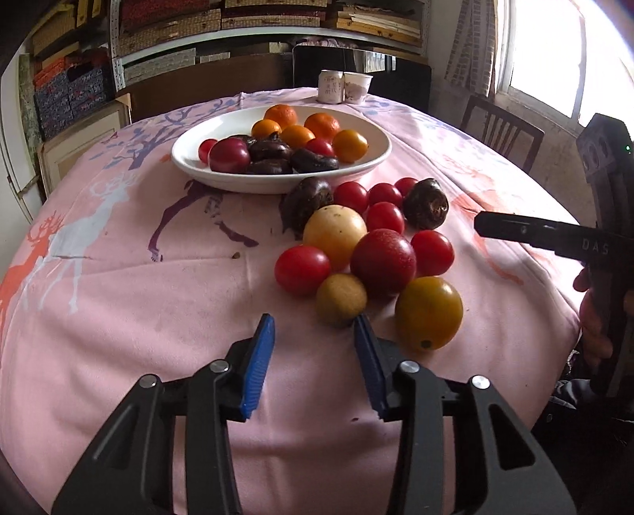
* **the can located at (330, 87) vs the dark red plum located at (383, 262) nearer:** The dark red plum.
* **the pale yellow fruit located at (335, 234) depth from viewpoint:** 14.2cm.
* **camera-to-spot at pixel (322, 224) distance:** 14.5cm.
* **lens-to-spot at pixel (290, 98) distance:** 54.4cm.
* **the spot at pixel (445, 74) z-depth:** 108.4cm.
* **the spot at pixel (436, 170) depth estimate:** 27.6cm.
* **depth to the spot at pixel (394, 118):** 44.0cm.
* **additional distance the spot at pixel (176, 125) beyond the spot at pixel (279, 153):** 19.2cm.
